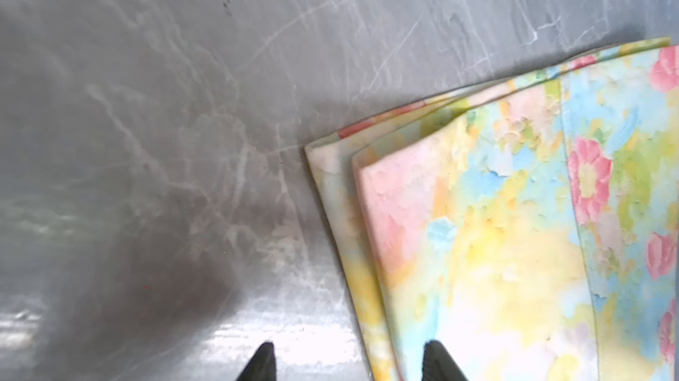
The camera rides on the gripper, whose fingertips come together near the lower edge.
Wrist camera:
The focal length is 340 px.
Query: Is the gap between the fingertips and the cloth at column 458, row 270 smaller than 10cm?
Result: Yes.
